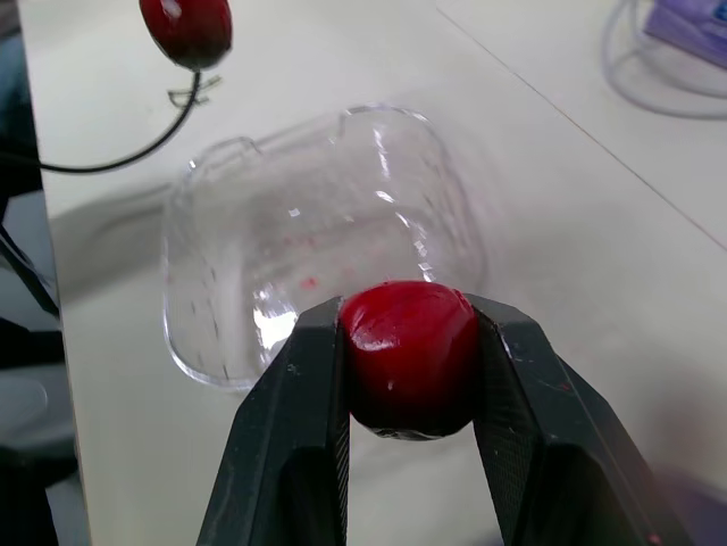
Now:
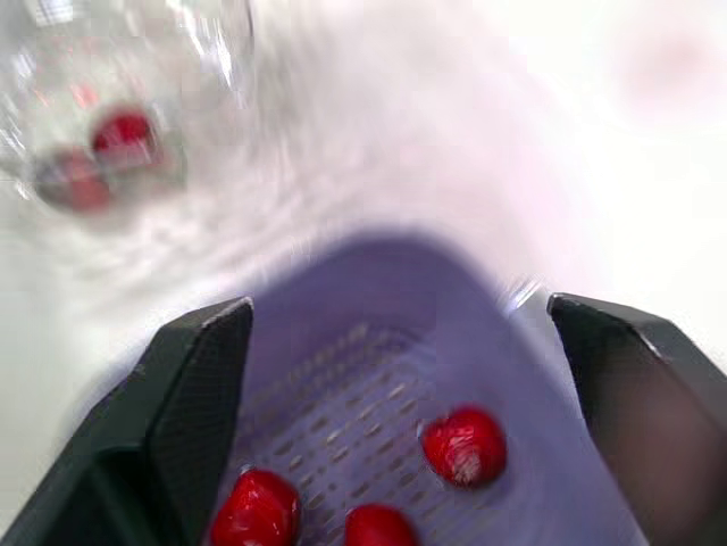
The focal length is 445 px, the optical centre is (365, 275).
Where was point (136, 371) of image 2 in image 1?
on the gripper
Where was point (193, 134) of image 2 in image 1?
hidden
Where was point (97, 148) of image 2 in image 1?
hidden
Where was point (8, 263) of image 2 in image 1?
hidden
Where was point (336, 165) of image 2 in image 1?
hidden
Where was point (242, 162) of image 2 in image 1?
hidden
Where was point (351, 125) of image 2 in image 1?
[557, 318]
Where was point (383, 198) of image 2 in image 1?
hidden
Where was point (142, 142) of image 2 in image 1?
hidden
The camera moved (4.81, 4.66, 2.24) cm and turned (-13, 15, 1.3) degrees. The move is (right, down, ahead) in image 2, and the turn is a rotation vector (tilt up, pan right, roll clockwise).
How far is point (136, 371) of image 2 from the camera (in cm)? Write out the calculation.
In image 1: it moves with the camera, so can't triangulate
Depth ≈ 6.4 cm
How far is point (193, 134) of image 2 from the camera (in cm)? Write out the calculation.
In image 1: hidden, so can't triangulate
Depth ≈ 23.6 cm
